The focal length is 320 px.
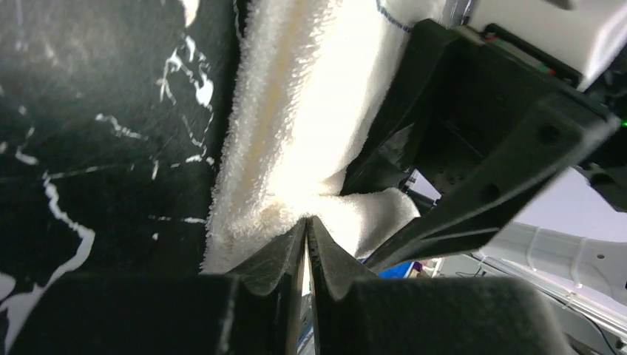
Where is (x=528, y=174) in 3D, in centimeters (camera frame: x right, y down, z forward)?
(8.9, -0.3, 12.7)

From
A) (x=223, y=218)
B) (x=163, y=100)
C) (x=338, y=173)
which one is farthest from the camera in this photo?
(x=338, y=173)

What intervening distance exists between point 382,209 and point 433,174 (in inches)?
1.54

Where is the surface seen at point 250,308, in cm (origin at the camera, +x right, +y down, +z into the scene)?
(-0.8, 1.8, 4.4)

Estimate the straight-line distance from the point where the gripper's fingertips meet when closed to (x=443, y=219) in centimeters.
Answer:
6.7

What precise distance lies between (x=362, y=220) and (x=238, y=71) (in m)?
0.110

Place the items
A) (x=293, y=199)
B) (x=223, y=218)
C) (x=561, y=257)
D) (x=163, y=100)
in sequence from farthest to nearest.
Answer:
(x=561, y=257)
(x=293, y=199)
(x=223, y=218)
(x=163, y=100)

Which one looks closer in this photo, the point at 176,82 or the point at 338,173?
the point at 176,82

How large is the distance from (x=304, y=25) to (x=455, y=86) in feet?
0.335

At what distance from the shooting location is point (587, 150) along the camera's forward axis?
0.384 ft

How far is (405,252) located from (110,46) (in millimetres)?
155

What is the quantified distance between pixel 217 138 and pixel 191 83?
21 millimetres

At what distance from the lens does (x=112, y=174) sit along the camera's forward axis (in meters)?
0.071

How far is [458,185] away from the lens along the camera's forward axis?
0.491 feet

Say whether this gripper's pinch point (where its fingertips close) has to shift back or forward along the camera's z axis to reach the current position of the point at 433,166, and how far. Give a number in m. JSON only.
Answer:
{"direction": "forward", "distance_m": 0.043}

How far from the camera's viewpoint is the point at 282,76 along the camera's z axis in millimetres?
90

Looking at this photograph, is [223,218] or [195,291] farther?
[223,218]

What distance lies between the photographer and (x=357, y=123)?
14.7 centimetres

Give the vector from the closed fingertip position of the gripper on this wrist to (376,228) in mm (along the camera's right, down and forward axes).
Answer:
(42, 9, 36)

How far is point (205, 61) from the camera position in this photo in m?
0.079

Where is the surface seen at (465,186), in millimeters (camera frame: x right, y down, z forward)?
(73, 3, 147)

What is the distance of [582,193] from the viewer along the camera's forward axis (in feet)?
2.207

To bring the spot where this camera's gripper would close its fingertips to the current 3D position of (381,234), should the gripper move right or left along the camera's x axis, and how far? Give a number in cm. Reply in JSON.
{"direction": "right", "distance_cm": 4.6}

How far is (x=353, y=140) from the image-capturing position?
15.1cm

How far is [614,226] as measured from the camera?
0.659 m

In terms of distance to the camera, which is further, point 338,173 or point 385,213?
point 385,213
